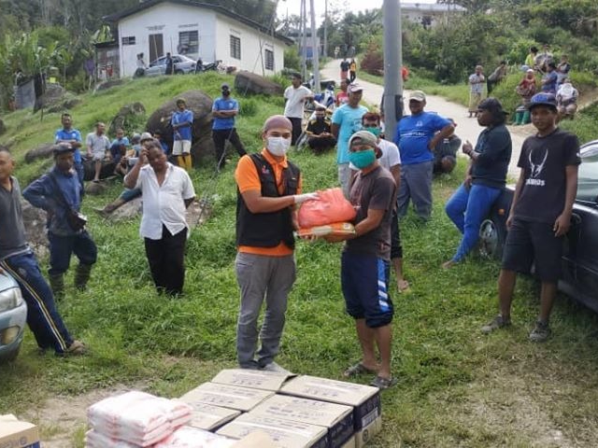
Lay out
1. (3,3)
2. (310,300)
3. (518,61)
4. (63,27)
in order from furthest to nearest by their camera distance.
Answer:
1. (3,3)
2. (63,27)
3. (518,61)
4. (310,300)

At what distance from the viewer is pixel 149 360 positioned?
5.28 m

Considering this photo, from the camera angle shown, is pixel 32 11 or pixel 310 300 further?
pixel 32 11

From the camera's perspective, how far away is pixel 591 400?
4119mm

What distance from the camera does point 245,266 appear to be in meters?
4.44

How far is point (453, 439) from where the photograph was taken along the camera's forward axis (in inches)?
149

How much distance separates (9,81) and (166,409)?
32559 millimetres

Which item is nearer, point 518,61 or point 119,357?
point 119,357

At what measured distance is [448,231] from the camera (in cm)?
741

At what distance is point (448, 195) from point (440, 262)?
284cm

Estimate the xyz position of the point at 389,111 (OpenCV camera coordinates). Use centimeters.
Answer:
(108, -134, 754)

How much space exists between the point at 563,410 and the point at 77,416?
10.7 feet

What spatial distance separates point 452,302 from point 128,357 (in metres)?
2.90

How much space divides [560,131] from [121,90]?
25280 mm

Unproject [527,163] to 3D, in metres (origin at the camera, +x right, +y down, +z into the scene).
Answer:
(1.78, -0.47, 4.91)

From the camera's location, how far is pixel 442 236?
7299 mm

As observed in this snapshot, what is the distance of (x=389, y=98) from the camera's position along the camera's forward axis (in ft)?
24.7

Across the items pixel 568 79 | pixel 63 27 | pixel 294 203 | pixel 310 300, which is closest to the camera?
pixel 294 203

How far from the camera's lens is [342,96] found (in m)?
19.0

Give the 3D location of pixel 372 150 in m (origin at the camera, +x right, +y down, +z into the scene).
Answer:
(0.51, -0.51, 4.37)

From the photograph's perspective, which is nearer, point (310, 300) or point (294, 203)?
point (294, 203)

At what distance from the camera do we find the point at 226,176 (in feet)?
41.7

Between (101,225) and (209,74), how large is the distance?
1674cm
